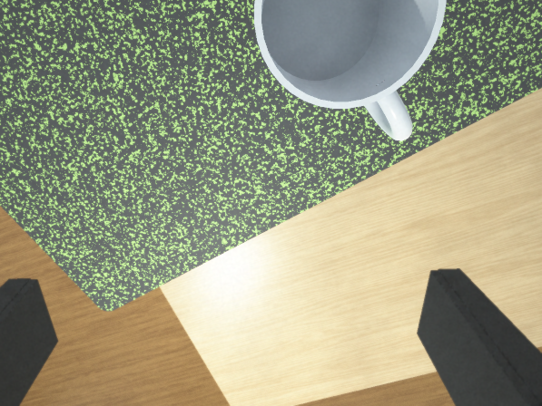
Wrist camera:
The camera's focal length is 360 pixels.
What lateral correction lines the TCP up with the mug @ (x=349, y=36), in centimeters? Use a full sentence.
The side-to-side move that centers the gripper on the mug @ (x=349, y=36) is 6.5 centimeters right.
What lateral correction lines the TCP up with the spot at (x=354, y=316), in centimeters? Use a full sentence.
The side-to-side move that centers the gripper on the spot at (x=354, y=316) is 9.5 centimeters right.
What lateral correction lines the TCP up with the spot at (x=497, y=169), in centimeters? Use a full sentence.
The side-to-side move that centers the gripper on the spot at (x=497, y=169) is 18.1 centimeters right.
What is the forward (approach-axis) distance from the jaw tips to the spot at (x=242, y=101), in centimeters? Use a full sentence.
Moving straight along its axis, the tool tip reaches the level of the spot at (x=242, y=101) after 18.5 centimeters.
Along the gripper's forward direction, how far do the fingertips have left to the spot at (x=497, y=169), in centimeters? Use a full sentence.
Along the gripper's pointing direction, the spot at (x=497, y=169) lies ahead of the fingertips by 18.0 centimeters.
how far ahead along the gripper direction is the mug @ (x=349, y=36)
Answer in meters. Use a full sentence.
Moving straight along its axis, the tool tip reaches the level of the mug @ (x=349, y=36) after 0.180 meters.
